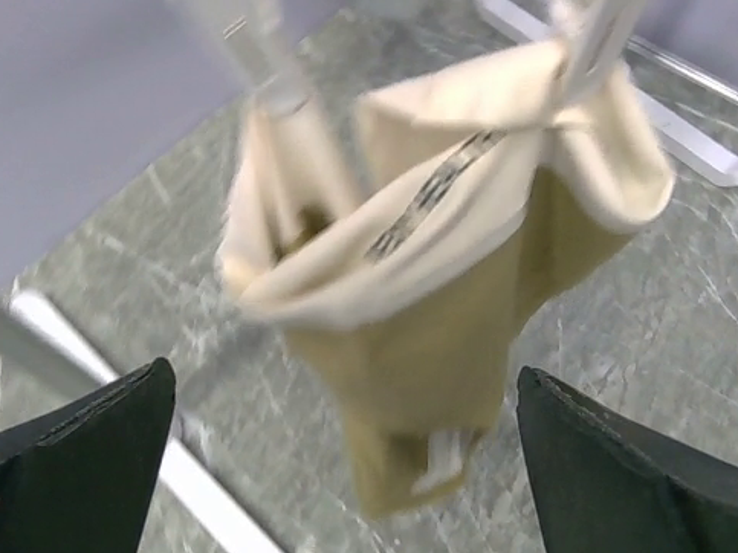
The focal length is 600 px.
- Need the farther of the point at [728, 144] and the point at [555, 269] from the camera. Answer in a sentence.
- The point at [728, 144] lies farther out.
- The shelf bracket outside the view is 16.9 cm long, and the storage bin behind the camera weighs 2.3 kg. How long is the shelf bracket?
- The shelf bracket is 16.9 cm long.
- Figure out the depth difference between the point at [405, 472] and the closer underwear seen at [445, 303]
Answer in a sentence.
- That's about 95 mm.
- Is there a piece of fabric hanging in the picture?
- Yes, a piece of fabric is hanging in the middle of the picture.
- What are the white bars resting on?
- The white bars are resting on the grey marbled floor.
- What's the z-distance of the point at [694, 468] from the camera? Tell me briefly.
- 83 mm.
- What's the z-distance of the point at [219, 378] from the camera? Answer in a sentence.
- The camera is 543 mm from the point at [219, 378].
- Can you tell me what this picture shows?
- A beige and olive-brown garment that looks like underwear hangs from two pale holders above a grey marbled floor, with white bars on the floor and two dark gripper fingers at the bottom corners.
